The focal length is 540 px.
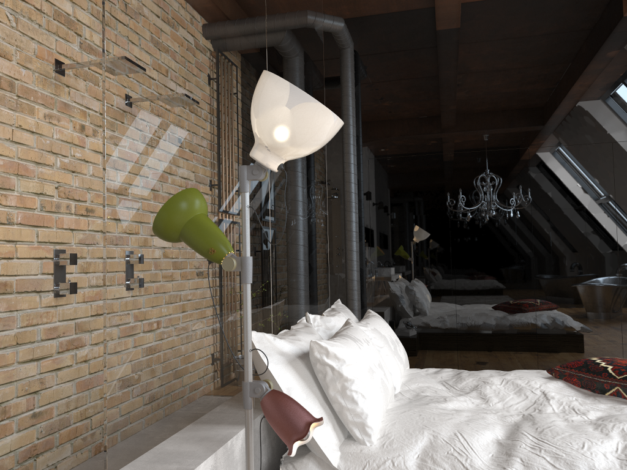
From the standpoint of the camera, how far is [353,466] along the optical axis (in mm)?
1828

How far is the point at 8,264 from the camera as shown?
248 cm

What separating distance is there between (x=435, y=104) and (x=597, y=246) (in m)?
1.85

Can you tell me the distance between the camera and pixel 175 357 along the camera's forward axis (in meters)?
1.82

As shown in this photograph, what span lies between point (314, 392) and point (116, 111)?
1164mm

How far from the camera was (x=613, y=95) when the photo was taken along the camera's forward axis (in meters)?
4.58

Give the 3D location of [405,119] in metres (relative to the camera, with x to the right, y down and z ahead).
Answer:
(0.85, -1.07, 5.00)

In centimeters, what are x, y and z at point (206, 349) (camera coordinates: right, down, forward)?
(-40, 43, 206)

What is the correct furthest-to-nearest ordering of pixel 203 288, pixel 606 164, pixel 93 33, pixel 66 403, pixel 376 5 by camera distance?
pixel 376 5, pixel 606 164, pixel 93 33, pixel 66 403, pixel 203 288

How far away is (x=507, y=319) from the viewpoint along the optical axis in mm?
4713

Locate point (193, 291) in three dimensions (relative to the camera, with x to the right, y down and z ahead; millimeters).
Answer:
(-435, 205, 1965)

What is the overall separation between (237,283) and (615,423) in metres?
1.60

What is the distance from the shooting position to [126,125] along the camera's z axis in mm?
1589

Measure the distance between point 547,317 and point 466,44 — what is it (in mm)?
2513

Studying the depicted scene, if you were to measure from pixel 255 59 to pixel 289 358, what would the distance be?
5.00 ft

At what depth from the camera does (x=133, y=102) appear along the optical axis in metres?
1.63

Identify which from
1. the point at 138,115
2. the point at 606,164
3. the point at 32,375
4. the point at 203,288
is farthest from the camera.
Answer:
the point at 606,164

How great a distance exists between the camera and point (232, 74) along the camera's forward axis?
2.40 metres

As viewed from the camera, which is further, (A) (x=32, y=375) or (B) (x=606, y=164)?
(B) (x=606, y=164)

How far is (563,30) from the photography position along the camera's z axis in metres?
4.70

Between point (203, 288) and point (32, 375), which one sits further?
point (32, 375)

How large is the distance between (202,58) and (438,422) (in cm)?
167

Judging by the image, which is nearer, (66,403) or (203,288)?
(203,288)
